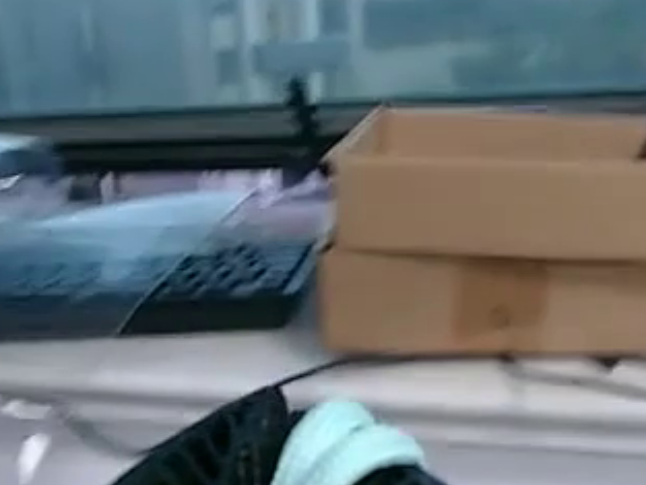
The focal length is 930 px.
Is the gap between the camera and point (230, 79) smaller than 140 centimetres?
Yes
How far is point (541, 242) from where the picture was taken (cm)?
The depth is 42.9 centimetres.
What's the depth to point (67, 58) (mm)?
Close to 797 millimetres.
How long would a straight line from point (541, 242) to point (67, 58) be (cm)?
Roughly 51.0 centimetres in a straight line.
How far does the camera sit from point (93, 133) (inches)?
31.3 inches.
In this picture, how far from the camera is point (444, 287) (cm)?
The camera is 44.5 centimetres from point (444, 287).
